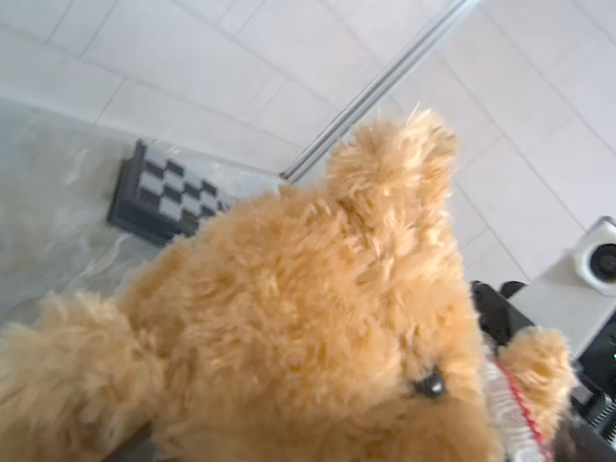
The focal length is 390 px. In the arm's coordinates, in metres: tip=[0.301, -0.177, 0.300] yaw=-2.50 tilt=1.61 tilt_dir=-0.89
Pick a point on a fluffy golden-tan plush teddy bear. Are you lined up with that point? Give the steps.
Fluffy golden-tan plush teddy bear: pixel (292, 346)
Where the gripper would land, going straight down: below the image
Error right in the image: about -0.026 m
Error up in the image: about 0.003 m
Image right, in the arm's axes = (cos(yaw), sin(yaw)) = (cos(-2.50), sin(-2.50)) = (-0.801, -0.598)
Image up, in the arm's axes = (-sin(yaw), cos(yaw)) = (0.598, -0.801)
Move = error right * image right + error up * image up = -0.026 * (-0.801, -0.598) + 0.003 * (0.598, -0.801) = (0.023, 0.013) m
Goal = tip + move = (0.301, -0.177) + (0.023, 0.013) = (0.324, -0.164) m
Distance to move = sqrt(0.023^2 + 0.013^2) = 0.026 m
Lined up (within 0.02 m)? 0.026 >= 0.02, so no
